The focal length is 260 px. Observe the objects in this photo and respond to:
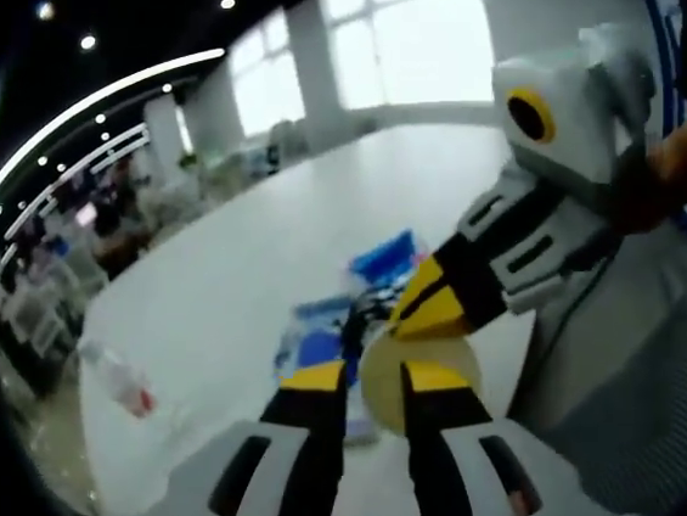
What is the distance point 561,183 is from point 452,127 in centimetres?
190.8

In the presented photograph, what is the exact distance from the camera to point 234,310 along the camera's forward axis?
0.442m

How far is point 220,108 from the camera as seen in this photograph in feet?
13.407

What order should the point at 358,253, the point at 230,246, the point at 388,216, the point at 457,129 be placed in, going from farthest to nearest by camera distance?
the point at 457,129 > the point at 230,246 > the point at 388,216 > the point at 358,253

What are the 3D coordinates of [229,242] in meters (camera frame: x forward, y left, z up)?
(0.700, 0.334, 0.043)

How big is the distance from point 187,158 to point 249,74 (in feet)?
5.693

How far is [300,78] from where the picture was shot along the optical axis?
2.717 meters

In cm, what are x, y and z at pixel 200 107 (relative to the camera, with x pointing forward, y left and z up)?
(455.5, 343.1, 340.4)

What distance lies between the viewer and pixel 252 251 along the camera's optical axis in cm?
61.8

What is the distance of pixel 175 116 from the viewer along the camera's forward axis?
4.021m

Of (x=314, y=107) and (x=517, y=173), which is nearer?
(x=517, y=173)

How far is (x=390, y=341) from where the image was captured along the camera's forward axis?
13.9 cm

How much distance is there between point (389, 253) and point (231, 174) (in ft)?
10.520

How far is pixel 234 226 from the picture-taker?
0.799 m

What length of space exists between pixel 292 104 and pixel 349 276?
353.3cm

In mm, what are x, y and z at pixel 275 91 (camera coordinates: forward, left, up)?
(3152, 1071, 2424)

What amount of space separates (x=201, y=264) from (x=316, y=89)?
293.9 cm

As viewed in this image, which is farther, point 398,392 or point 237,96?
point 237,96

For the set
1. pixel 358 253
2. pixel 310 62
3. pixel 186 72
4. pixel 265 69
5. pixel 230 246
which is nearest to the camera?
pixel 358 253

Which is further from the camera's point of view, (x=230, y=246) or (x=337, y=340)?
(x=230, y=246)

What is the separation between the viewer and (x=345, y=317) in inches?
14.17

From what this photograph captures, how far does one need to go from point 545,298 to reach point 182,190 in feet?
10.035

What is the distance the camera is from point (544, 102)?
0.065 m
